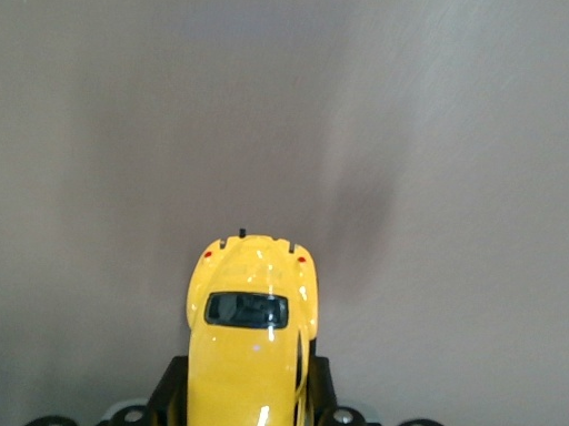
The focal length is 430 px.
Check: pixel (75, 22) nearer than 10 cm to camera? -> No
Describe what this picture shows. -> A shiny yellow toy car sits at the bottom of the view between black gripper parts, against a plain gray surface with soft shadows.
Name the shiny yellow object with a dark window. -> A toy car
